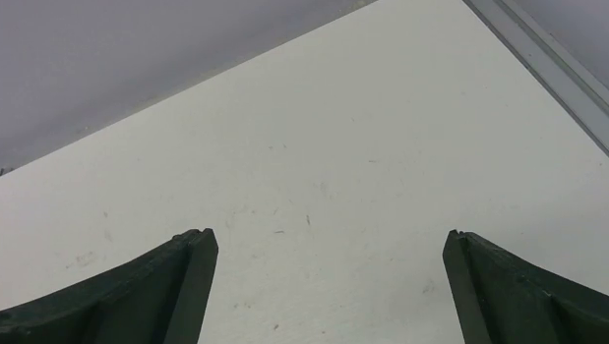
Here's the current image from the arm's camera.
Give the depth of the spot at pixel 567,228 relative to the camera. I need it in m.
approximately 0.315m
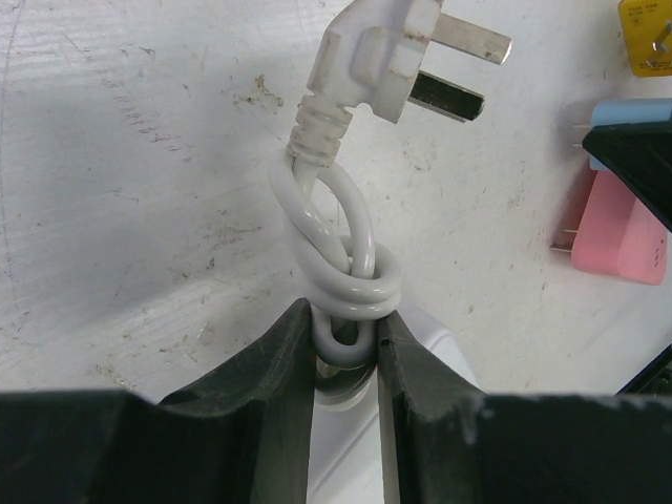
Give the depth of the spot at pixel 667,357 relative to the camera. I need it in m.
approximately 0.488m
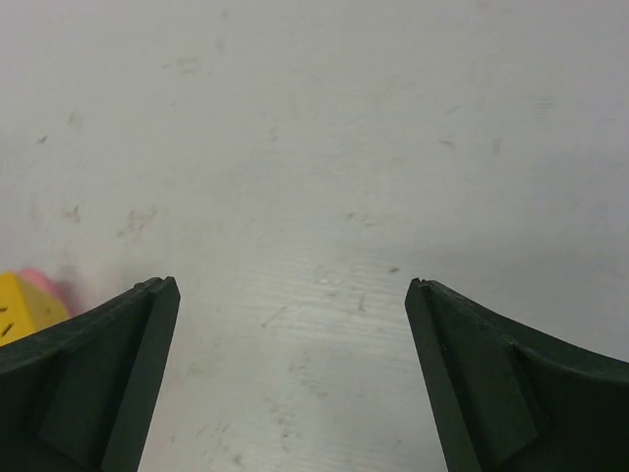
Give the depth of the spot at pixel 156,211 relative to the camera. I need it in m.
approximately 0.329m
